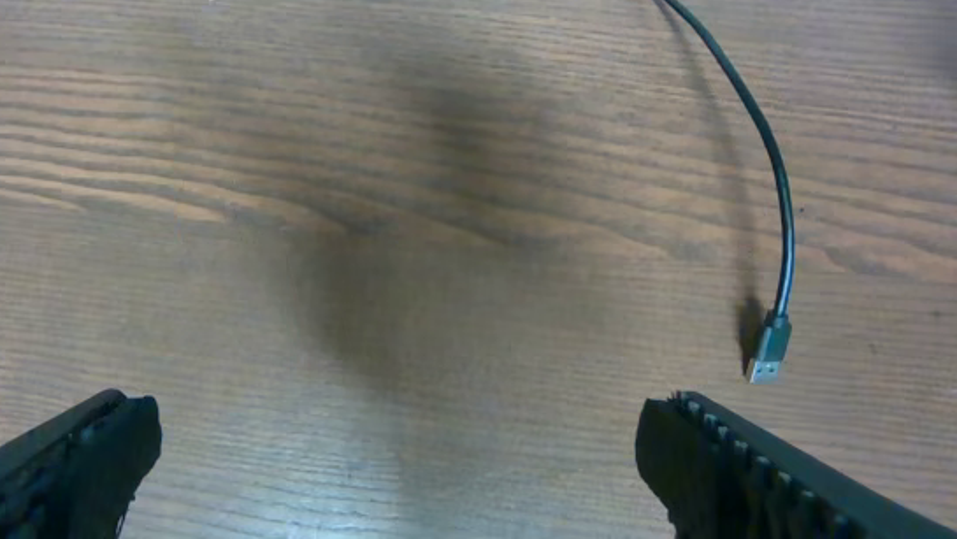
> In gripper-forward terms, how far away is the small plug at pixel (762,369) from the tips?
5.3 inches
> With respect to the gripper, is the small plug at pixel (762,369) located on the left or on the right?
right
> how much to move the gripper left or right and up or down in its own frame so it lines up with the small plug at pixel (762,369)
right by 6.6 inches, down by 4.1 inches
